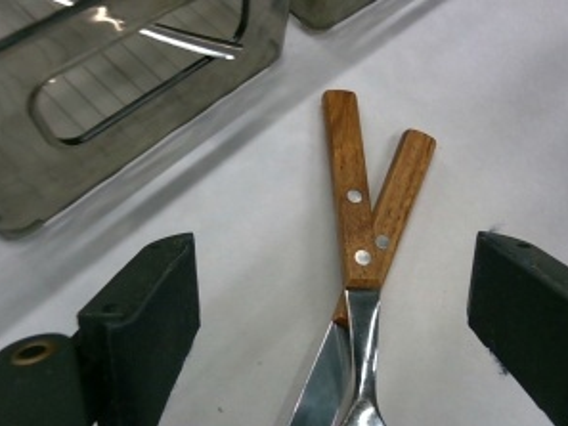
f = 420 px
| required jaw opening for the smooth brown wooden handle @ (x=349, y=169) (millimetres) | 15 |
